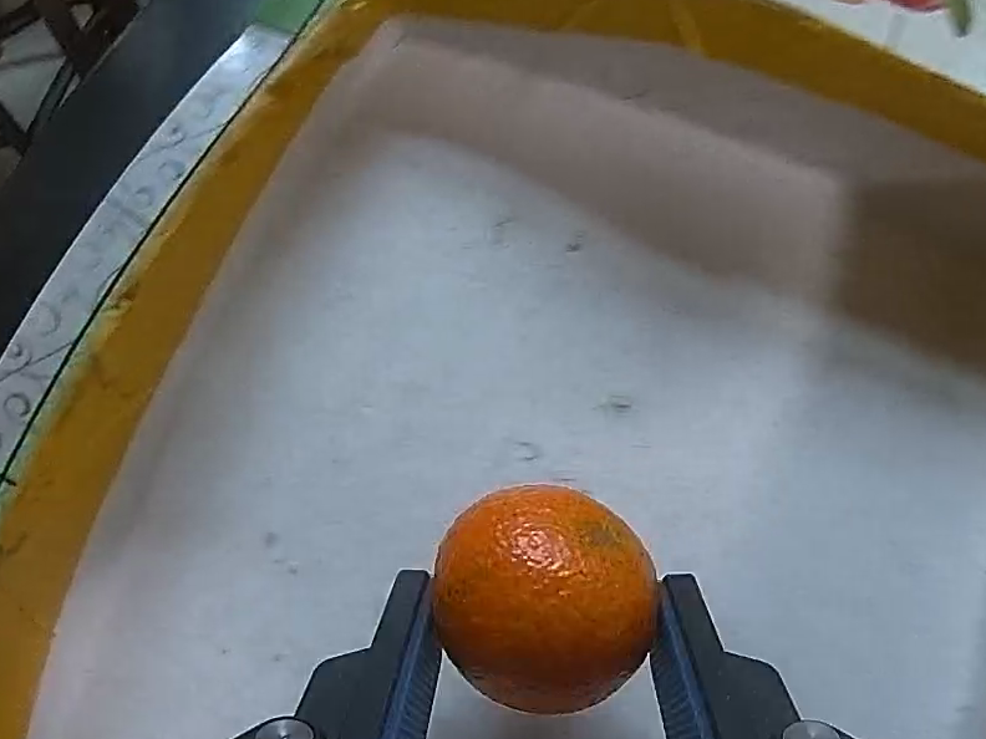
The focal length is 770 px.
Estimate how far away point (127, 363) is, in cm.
12.9
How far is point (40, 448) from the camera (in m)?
0.11
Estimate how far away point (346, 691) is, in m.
0.09
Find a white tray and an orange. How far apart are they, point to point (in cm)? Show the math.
White tray: at (677, 15), depth ≈ 15.1 cm
Orange: at (547, 596), depth ≈ 10.1 cm
Gap across the image ≈ 11.6 cm
Depth gap = 15.1 − 10.1 = 5.0 cm
Total distance = √(gap across the image² + depth gap²) = √(11.6² + 5.0²) = 12.6 cm
